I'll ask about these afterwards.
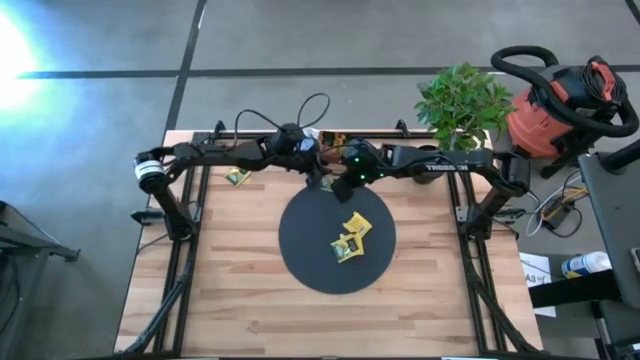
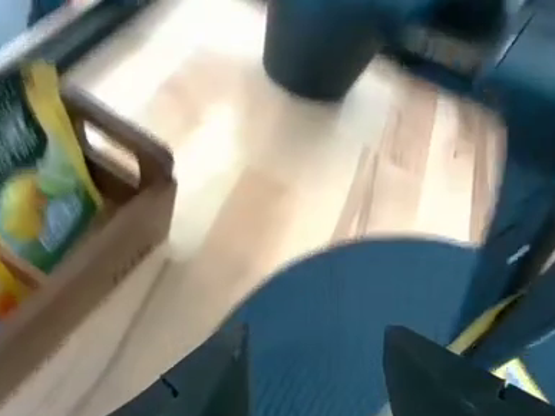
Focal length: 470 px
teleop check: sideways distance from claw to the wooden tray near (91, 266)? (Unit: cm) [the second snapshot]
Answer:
9.4 cm left
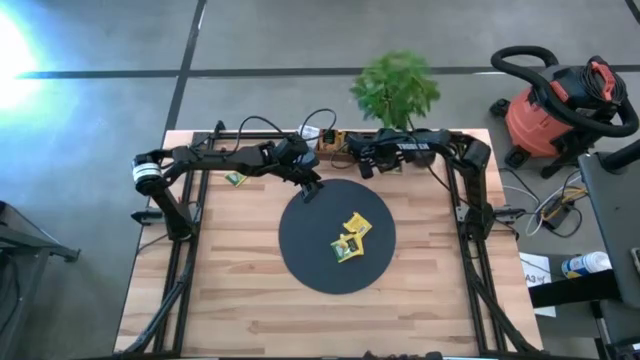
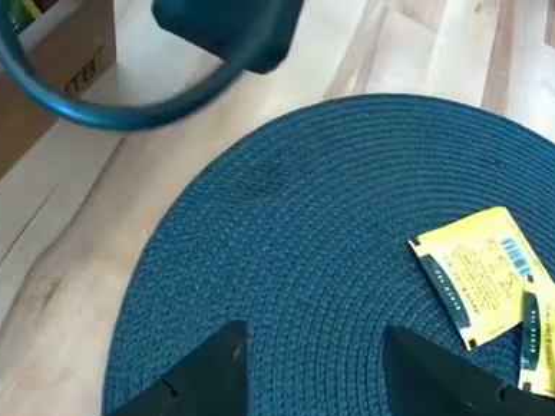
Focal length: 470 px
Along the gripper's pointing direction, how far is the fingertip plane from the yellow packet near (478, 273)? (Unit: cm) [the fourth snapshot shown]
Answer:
14.1 cm
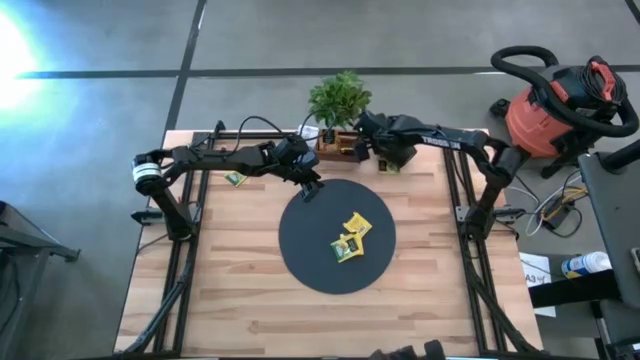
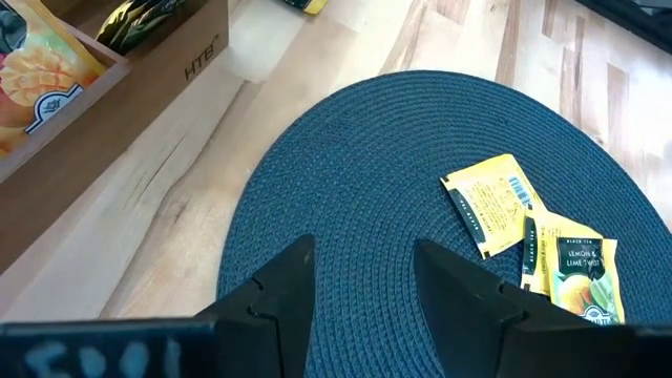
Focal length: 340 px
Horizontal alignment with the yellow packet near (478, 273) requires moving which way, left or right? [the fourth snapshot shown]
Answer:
right
